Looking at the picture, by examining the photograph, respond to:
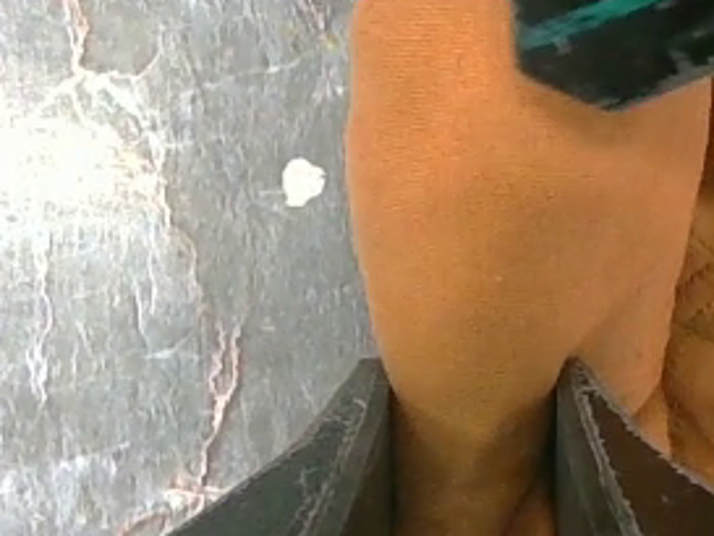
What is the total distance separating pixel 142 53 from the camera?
0.157m

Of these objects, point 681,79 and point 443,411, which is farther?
point 443,411

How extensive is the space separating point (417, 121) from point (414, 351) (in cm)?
2.8

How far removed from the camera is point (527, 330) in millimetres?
124

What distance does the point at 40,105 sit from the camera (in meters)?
0.158

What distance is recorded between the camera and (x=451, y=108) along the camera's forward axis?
11.6cm

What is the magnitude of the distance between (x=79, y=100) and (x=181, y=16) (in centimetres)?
2.0

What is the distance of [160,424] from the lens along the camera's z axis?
0.172 meters

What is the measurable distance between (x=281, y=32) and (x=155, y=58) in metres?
0.019

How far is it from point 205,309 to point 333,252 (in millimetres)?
22

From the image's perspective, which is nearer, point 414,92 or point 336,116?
point 414,92

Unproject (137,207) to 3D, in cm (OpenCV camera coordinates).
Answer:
(-3.3, -0.9, 16.3)

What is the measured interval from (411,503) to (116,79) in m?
0.077

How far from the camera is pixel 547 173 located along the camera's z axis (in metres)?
0.116

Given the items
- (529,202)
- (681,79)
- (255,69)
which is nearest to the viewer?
(681,79)

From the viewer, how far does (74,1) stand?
0.155 m

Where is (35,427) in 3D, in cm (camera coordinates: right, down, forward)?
(-5.1, 2.5, 17.1)

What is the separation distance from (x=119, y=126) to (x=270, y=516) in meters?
0.084

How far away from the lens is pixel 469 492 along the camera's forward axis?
130 millimetres

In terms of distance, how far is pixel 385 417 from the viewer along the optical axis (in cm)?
12.5

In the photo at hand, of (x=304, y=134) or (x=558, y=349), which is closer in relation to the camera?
(x=558, y=349)

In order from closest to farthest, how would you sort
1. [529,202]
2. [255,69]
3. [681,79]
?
[681,79] → [529,202] → [255,69]

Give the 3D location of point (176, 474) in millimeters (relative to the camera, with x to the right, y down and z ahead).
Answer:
(-29, 34, 174)
